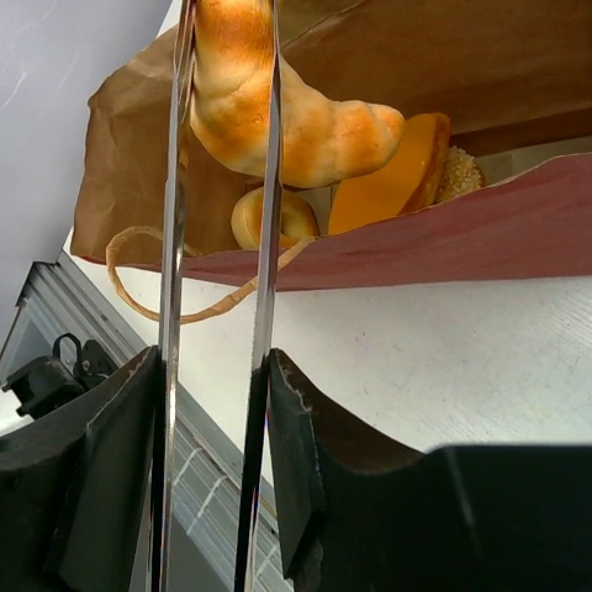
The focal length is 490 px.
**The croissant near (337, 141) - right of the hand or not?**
Yes.

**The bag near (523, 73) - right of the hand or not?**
Yes.

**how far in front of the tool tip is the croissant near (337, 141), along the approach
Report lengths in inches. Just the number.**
3.5

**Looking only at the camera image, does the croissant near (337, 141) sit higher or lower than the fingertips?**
Higher.

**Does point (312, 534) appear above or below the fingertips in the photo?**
Below.

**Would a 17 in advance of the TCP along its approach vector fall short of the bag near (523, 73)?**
No.

